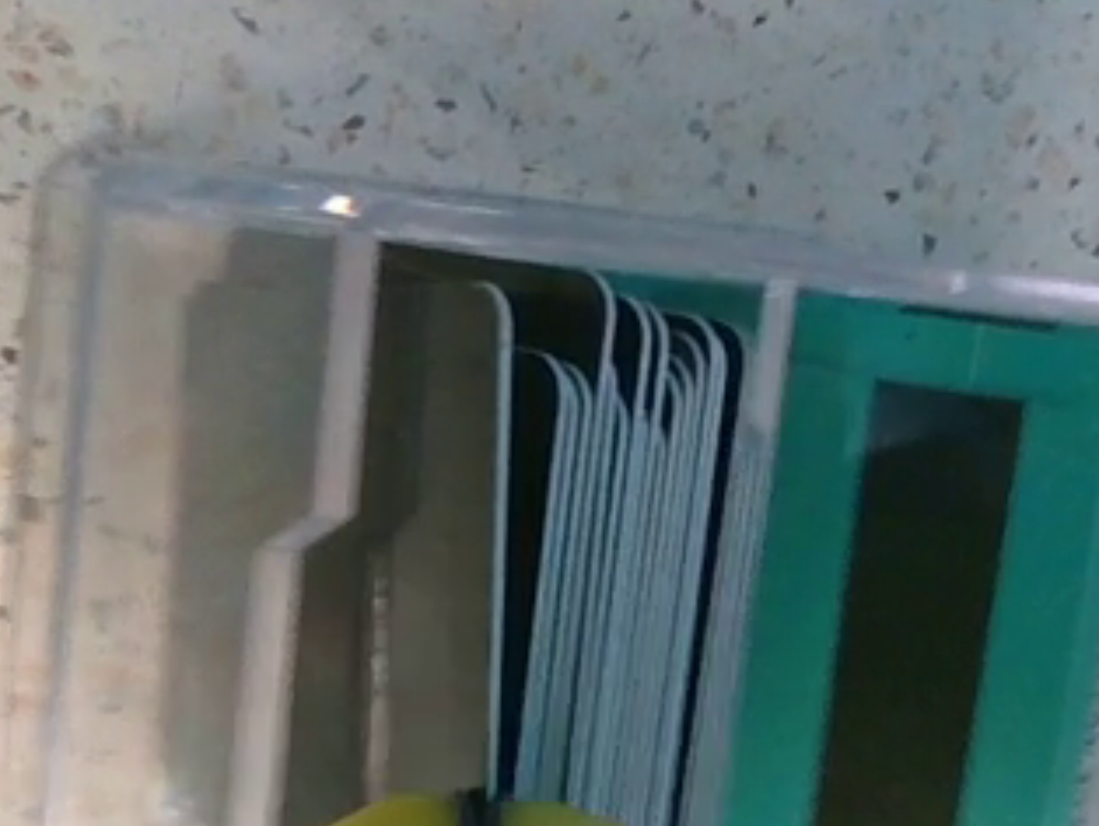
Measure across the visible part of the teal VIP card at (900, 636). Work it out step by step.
Real size ~ 2.9 cm
Opposite edges: (753, 612), (1098, 669)
Apparent size = sqrt((1098 - 753)**2 + (669 - 612)**2) = 350 px
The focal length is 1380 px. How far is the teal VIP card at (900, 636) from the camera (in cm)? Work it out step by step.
Distance = focal length * real size / apparent size = 1380 * 2.9 / 350 = 11.4 cm
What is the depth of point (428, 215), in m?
0.149
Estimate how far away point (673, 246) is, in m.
0.161
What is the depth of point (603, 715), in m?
0.107
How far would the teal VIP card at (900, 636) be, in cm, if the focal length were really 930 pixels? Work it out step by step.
Distance = focal length * real size / apparent size = 930 * 2.9 / 350 = 7.7 cm
